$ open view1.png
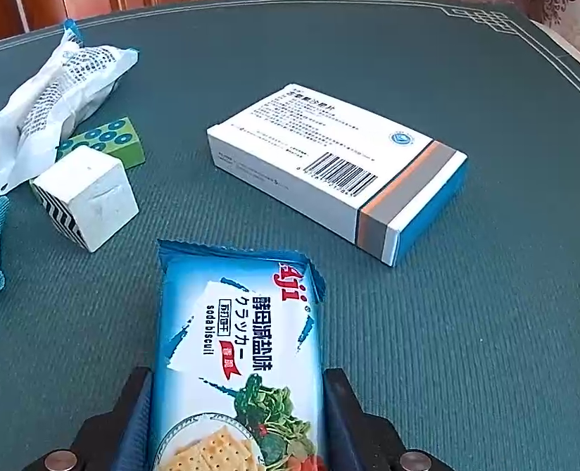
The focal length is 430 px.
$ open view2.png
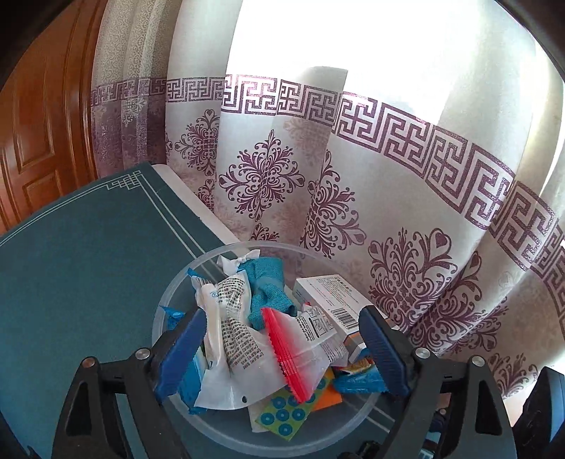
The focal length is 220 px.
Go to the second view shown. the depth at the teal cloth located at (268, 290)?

Depth: 19.3 centimeters.

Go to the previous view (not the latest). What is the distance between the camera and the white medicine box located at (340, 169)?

Depth: 17.0 centimeters.

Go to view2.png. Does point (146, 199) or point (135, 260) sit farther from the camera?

Point (146, 199), it's more distant.

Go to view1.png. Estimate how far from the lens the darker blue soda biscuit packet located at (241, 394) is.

The camera is 10.3 centimeters from the darker blue soda biscuit packet located at (241, 394).

